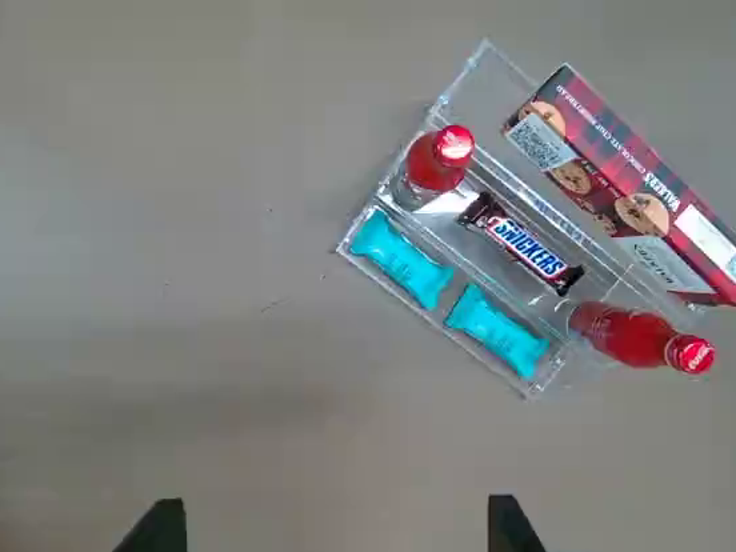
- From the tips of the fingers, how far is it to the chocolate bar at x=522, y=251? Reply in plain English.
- Around 0.433 m, I'd say.
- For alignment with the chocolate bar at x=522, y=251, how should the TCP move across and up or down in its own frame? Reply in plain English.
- Go 0.165 m right and 0.081 m up.
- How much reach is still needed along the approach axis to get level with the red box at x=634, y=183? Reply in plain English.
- 0.255 m.
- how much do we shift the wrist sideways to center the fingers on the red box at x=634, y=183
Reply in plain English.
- About 0.210 m right.
